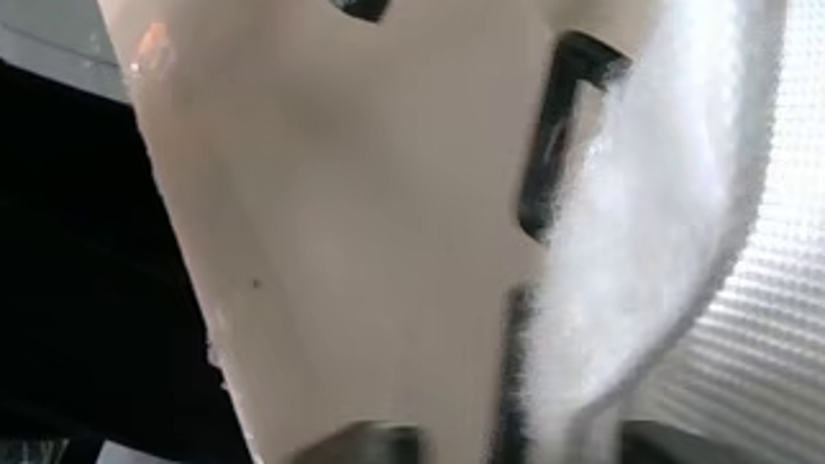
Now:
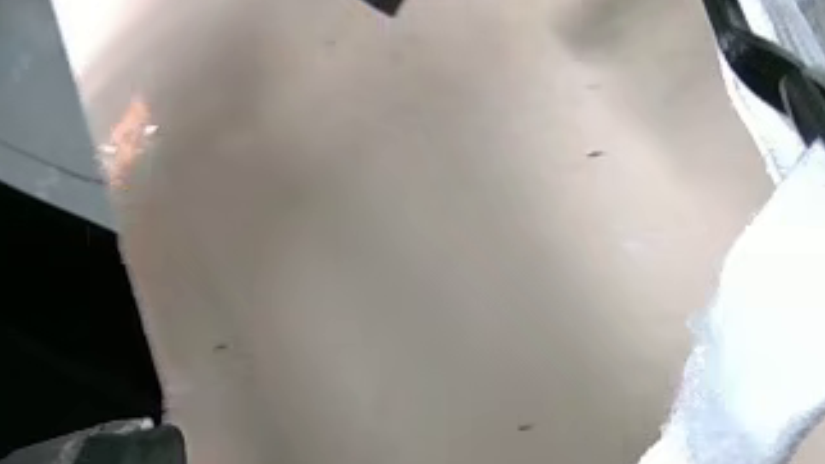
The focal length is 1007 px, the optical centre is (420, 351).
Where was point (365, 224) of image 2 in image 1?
[384, 161]
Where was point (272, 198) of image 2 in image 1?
[294, 132]
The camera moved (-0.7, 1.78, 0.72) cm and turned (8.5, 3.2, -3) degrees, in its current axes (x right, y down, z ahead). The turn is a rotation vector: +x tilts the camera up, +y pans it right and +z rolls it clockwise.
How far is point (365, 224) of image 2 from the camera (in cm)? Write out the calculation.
Same point in image 1: (384, 161)
Lens distortion: small
Without the rotation = (384, 161) rotated by (-8.5, -3.2, 3) degrees = (335, 309)
Parallax in y = 309 − 224 = 85 px
Pixels from centre = 309 − 351 = -42 px
Depth = (focal length × move down − pixels from centre × move ahead) ÷ parallax = (1007 × 1.78 − (-42) × 0.72) ÷ 85 = (1792.46 − (-30.24)) ÷ 85 = 1822.7 ÷ 85 = 21.4 cm
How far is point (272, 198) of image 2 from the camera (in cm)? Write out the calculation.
Same point in image 1: (294, 132)
Lens distortion: small
Without the rotation = (294, 132) rotated by (-8.5, -3.2, 3) degrees = (247, 276)
Parallax in y = 276 − 198 = 78 px
Pixels from centre = 276 − 351 = -75 px
Depth = (focal length × move down − pixels from centre × move ahead) ÷ parallax = (1007 × 1.78 − (-75) × 0.72) ÷ 78 = (1792.46 − (-54)) ÷ 78 = 1846.46 ÷ 78 = 23.7 cm
